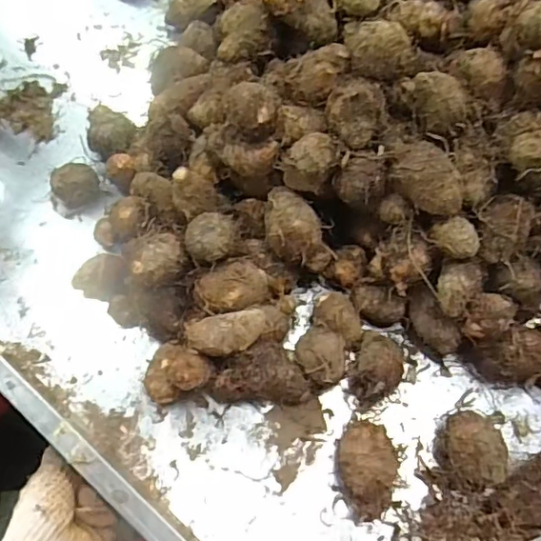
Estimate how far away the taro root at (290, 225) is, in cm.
48.5
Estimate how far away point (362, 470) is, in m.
0.414
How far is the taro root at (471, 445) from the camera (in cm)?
44.0
